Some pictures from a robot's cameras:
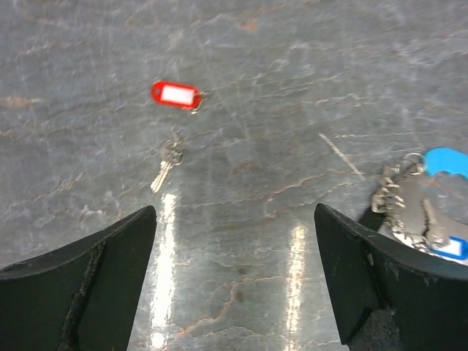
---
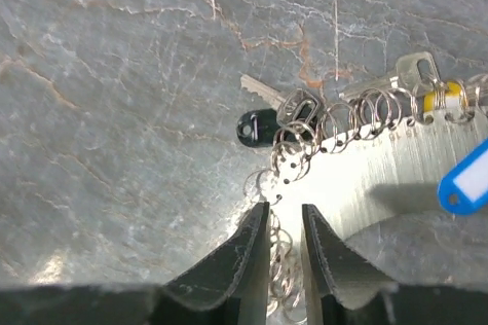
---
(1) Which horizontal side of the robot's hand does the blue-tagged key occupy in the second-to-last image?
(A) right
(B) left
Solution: (A) right
